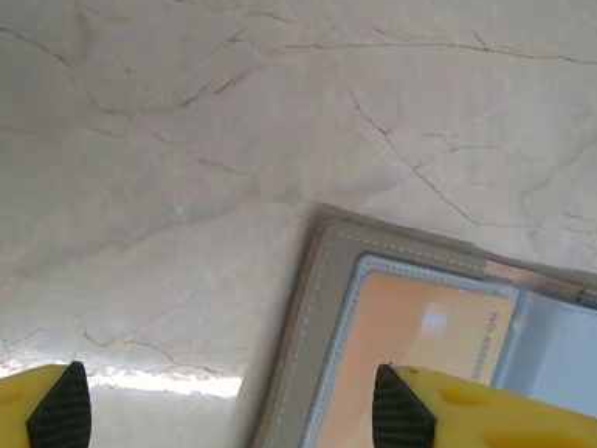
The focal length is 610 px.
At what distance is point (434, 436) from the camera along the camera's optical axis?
74 millimetres

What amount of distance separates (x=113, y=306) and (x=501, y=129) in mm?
120

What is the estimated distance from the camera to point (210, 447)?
6.34 inches

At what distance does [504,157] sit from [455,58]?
3.6 cm

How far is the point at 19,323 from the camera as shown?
0.129m

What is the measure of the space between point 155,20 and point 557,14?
0.400 feet

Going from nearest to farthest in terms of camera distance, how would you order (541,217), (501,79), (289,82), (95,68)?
1. (95,68)
2. (289,82)
3. (501,79)
4. (541,217)

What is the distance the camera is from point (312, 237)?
16.1 centimetres

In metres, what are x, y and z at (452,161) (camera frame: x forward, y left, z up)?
(0.177, -0.043, 0.018)

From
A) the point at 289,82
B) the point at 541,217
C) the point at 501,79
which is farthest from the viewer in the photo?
the point at 541,217

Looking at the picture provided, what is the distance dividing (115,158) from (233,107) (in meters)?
0.030

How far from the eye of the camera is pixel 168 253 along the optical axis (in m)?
0.142

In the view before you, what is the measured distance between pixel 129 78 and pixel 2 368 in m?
0.070

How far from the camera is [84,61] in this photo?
12.2 cm

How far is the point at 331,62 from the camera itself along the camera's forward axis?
0.151 meters

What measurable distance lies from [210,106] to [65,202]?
0.128 feet

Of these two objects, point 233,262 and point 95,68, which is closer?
point 95,68

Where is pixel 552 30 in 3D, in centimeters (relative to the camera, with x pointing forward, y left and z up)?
(18.4, -7.5, 5.7)

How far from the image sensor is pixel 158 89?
131mm

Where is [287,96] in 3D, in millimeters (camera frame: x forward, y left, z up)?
(147, 3, 31)

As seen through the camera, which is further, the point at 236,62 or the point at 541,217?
the point at 541,217

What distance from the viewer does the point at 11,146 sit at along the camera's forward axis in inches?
4.70
